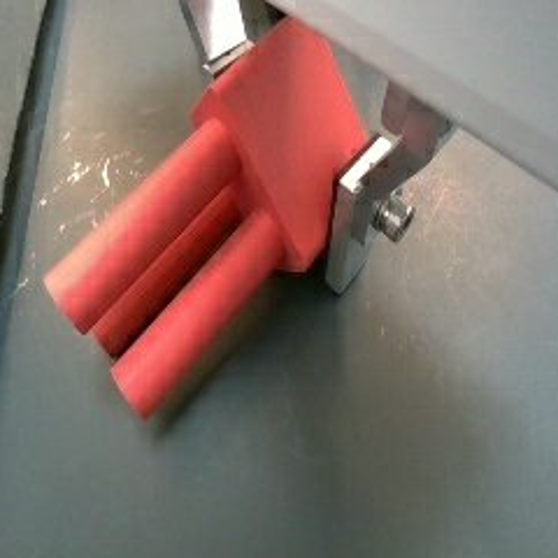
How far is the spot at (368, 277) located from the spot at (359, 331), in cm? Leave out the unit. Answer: 1.8
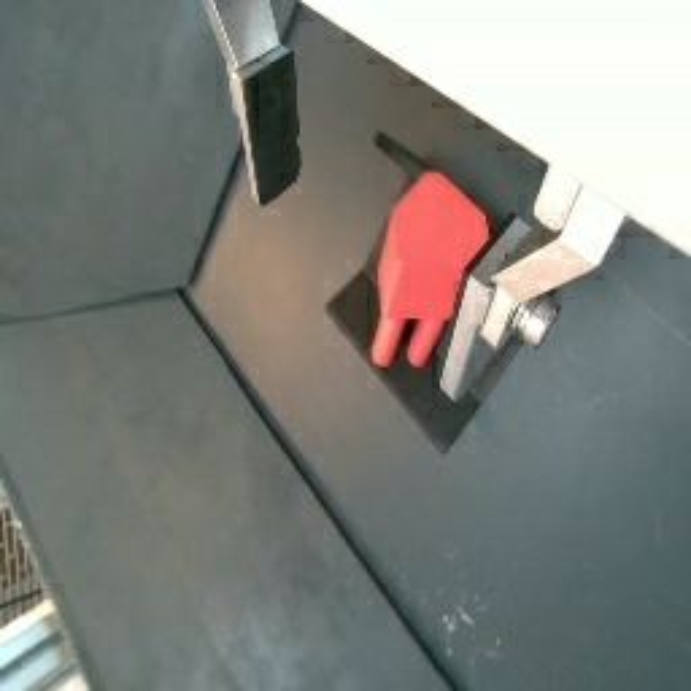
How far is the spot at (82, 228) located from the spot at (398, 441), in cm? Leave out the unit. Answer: 33.7
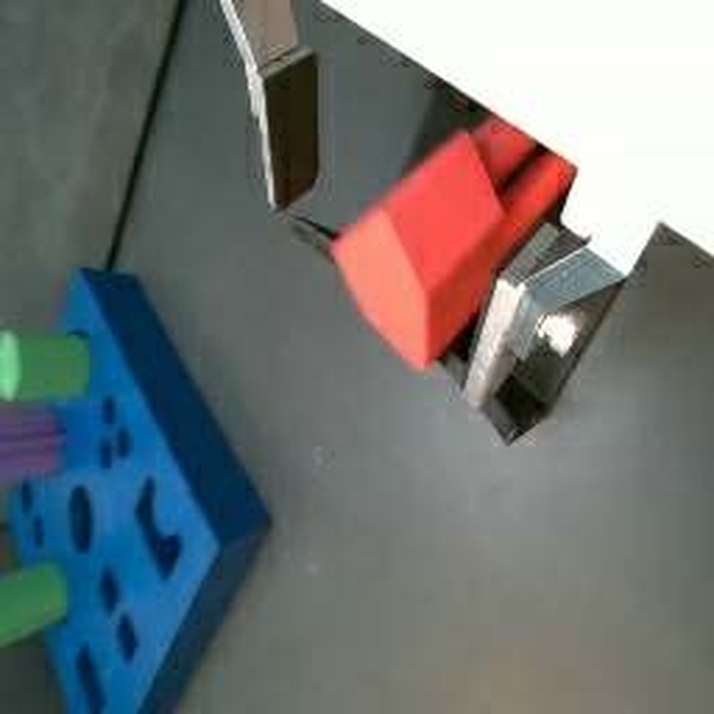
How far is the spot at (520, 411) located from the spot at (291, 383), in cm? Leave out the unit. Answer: 17.0
